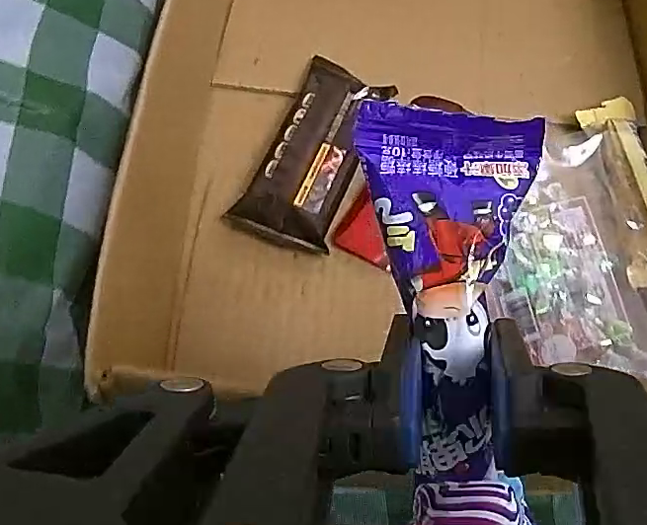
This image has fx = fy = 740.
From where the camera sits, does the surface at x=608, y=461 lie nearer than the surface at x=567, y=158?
yes
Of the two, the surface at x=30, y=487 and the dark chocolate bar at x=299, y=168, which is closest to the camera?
the surface at x=30, y=487
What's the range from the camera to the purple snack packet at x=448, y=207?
about 0.137 meters
